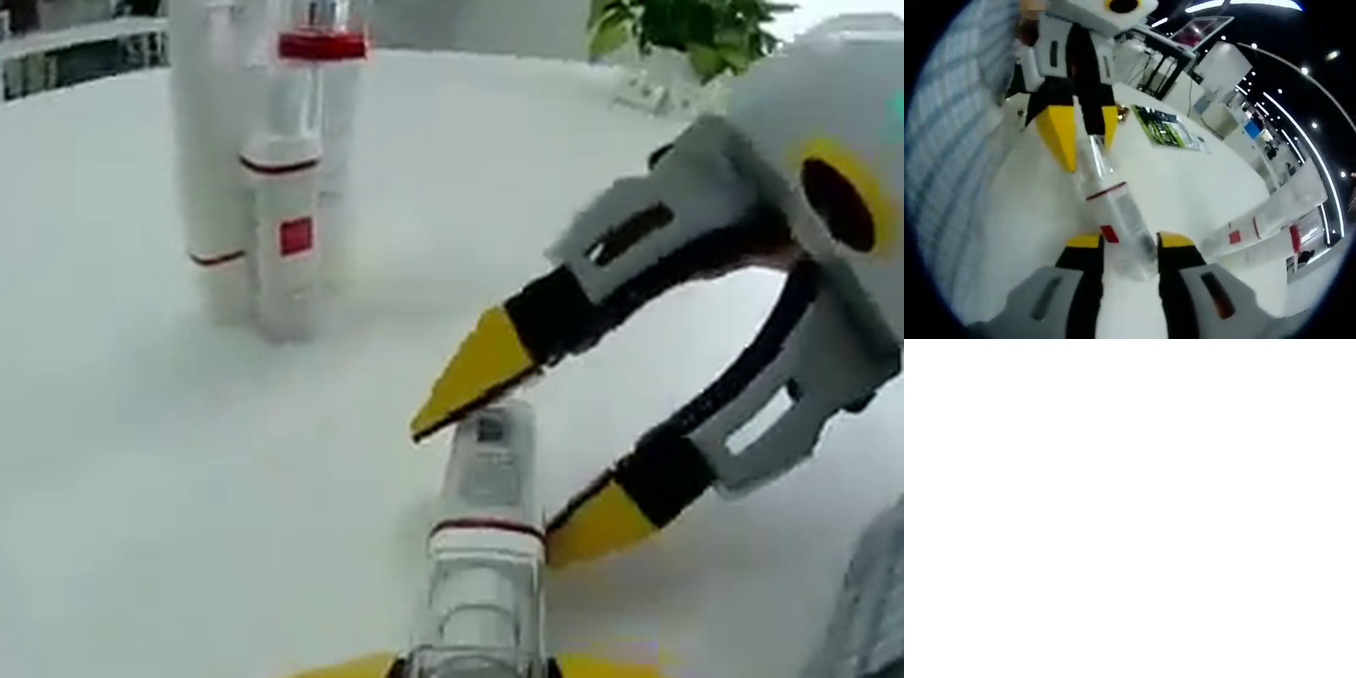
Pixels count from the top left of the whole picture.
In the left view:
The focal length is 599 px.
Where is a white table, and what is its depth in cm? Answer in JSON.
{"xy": [66, 433], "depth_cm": 19.3}
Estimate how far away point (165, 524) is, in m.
0.172
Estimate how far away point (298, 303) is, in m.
0.256
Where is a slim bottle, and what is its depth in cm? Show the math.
Pixel: (478, 568)
Edge pixels: (425, 566), (544, 566)
Apparent size = 544 − 425 = 119 px
Real size ≈ 2.6 cm
Distance from the camera = focal length × real size ÷ apparent size = 599 × 2.6 ÷ 119 = 13.1 cm
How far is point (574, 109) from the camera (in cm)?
83.0
